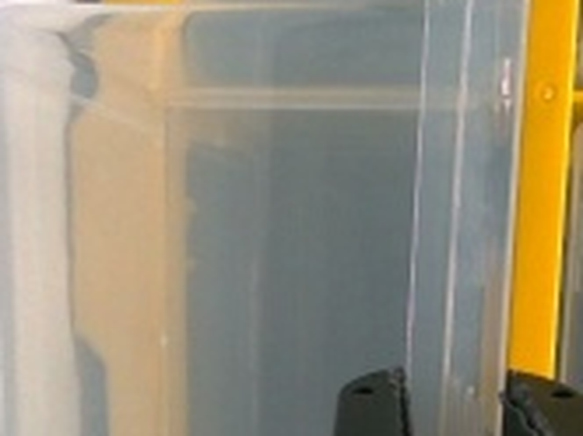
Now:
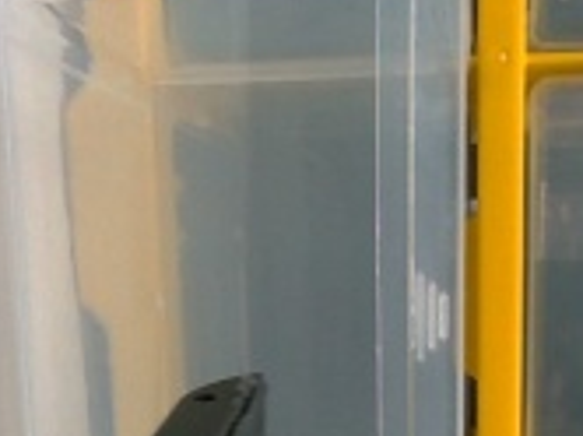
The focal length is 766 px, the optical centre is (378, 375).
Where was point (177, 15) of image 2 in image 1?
[196, 41]
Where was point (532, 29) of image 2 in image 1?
[581, 64]
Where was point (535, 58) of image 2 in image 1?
out of view
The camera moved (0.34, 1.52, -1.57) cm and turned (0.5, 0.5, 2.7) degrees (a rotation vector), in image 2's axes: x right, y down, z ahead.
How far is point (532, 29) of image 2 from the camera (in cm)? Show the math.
Match in image 1: (581, 64)
Lens distortion: small
Corrected for the turn = (581, 64) rotated by (-0.5, -0.5, -2.7) degrees = (559, 63)
Shift in y = 63 - 29 = 34 px
Pixels from centre = 63 - 375 = -312 px
Depth = (focal length · move down - pixels from centre · move ahead) / shift = (766 · 1.52 - (-312) · (-1.57)) / 34 = (1164.32 - 489.84) / 34 = 674.48 / 34 = 19.8 cm
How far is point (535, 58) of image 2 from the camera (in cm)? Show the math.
Match in image 1: out of view, so can't triangulate
Depth by eye ≈ 19.4 cm
